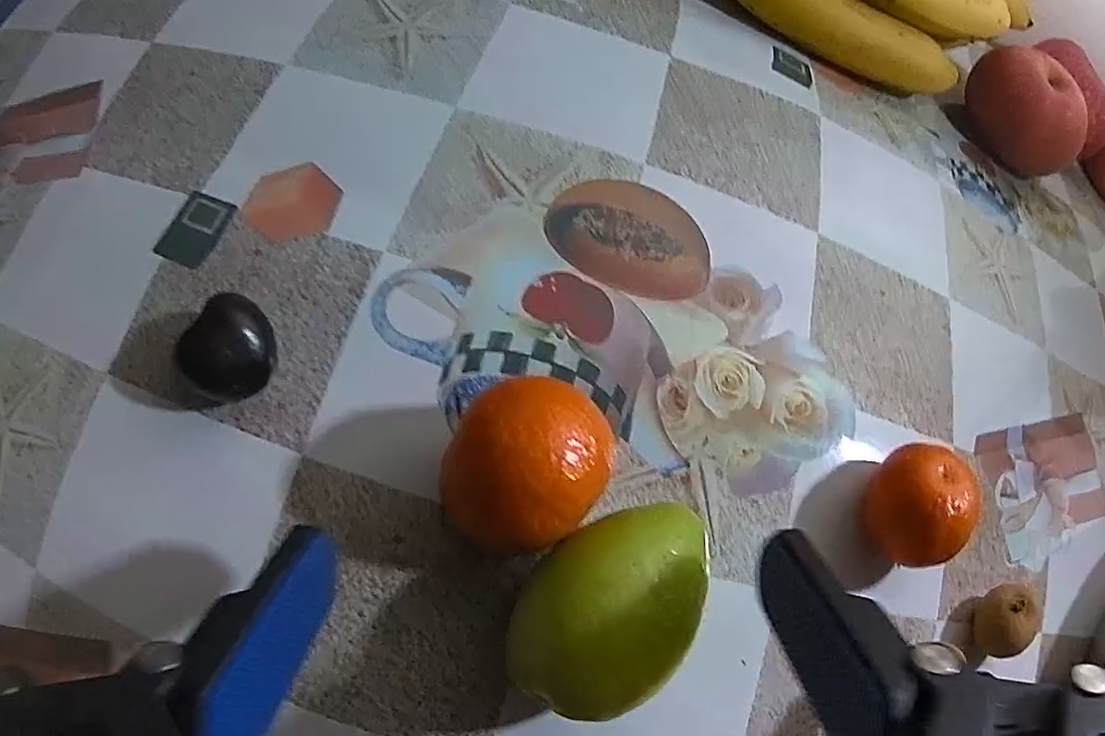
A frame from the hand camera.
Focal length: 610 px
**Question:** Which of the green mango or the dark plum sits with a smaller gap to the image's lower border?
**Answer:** the green mango

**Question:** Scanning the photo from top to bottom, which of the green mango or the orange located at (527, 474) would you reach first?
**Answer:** the orange

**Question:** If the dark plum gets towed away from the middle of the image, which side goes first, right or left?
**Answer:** left

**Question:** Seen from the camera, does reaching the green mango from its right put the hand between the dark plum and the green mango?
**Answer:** no

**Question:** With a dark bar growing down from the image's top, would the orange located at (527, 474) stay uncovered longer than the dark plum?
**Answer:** yes

